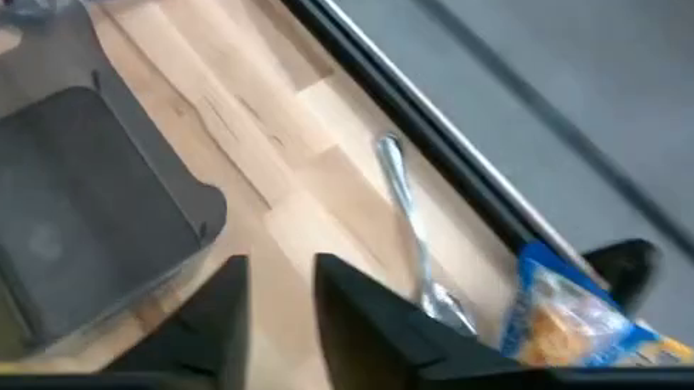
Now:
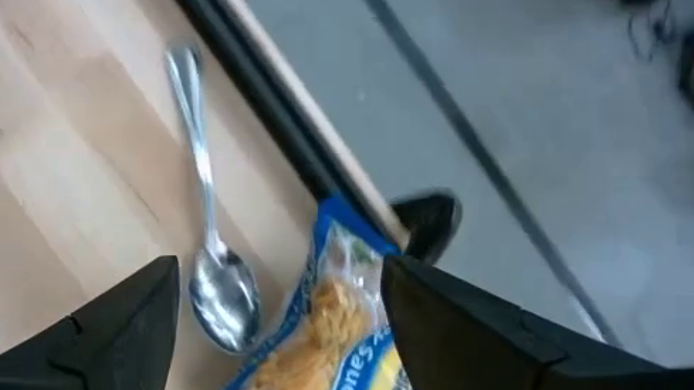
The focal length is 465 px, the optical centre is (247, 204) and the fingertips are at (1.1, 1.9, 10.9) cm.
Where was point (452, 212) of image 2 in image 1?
[650, 256]
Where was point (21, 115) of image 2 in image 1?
[282, 195]
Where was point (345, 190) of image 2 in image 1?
[541, 240]
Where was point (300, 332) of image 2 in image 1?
[524, 353]
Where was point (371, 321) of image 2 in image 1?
[590, 341]
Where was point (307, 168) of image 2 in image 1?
[502, 224]
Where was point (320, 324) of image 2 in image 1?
[543, 344]
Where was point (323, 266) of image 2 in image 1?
[533, 299]
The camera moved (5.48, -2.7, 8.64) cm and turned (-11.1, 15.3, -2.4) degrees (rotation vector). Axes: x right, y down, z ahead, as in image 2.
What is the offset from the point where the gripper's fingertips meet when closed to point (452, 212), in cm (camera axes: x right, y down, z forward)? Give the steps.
Match in image 1: (650, 256)
Lens distortion: small
With the camera's turn undone = (650, 256) rotated by (11.1, -15.3, 2.4) degrees = (468, 176)
Shift in y = 176 - 212 = -36 px
Pixels from centre = 176 - 204 = -28 px
Depth = (focal length * move down - pixels from centre * move ahead) / shift = (465 * (-2.7) - (-28) * 8.64) / (-36) = (-1255.5 - (-241.92)) / (-36) = -1013.58 / (-36) = 28.2 cm
Right of the camera = (x - centre x) * depth / focal length = (452 - 247) * 28.2 / 465 = 12.4 cm
Down from the camera = (y - centre y) * depth / focal length = (212 - 204) * 28.2 / 465 = 0.5 cm
Offset = (right, down, depth) - fingertips = (12.4, 0.5, 28.2) - (1.1, 1.9, 10.9) = (11.3, -1.4, 17.3) cm
Is that point where the fingertips would close? no
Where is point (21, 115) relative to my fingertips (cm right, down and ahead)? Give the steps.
Match in image 1: (282, 195)
Lens distortion: small
With the camera's turn undone = (282, 195) rotated by (11.1, -15.3, 2.4) degrees = (158, 101)
Shift in x = 158 - 21 = 137 px
Pixels from centre = 158 - 247 = -89 px
Depth = (focal length * move right - pixels from centre * move ahead) / shift = (465 * 5.48 - (-89) * 8.64) / 137 = (2548.2 - (-768.96)) / 137 = 3317.16 / 137 = 24.2 cm
Right of the camera = (x - centre x) * depth / focal length = (21 - 247) * 24.2 / 465 = -11.8 cm
Down from the camera = (y - centre y) * depth / focal length = (115 - 204) * 24.2 / 465 = -4.6 cm
Offset = (right, down, depth) - fingertips = (-11.8, -4.6, 24.2) - (1.1, 1.9, 10.9) = (-12.9, -6.5, 13.3) cm
Is that point where the fingertips would close? no
